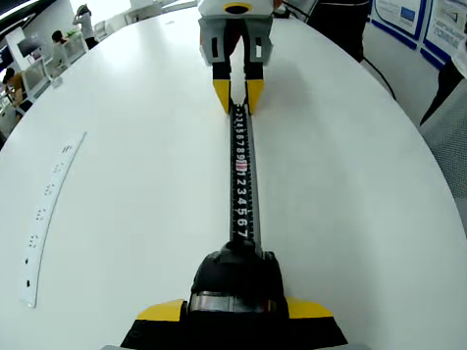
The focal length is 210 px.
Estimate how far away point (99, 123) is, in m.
0.295
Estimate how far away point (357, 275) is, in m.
0.158
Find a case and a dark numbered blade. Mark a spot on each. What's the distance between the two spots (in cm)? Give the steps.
Case: at (235, 314), depth ≈ 7.9 cm
Dark numbered blade: at (241, 177), depth ≈ 19.2 cm
Gap in the image plane ≈ 6.9 cm
Depth gap = 19.2 − 7.9 = 11.3 cm
Total distance = √(gap in the image plane² + depth gap²) = √(6.9² + 11.3²) = 13.2 cm
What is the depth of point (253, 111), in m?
0.249
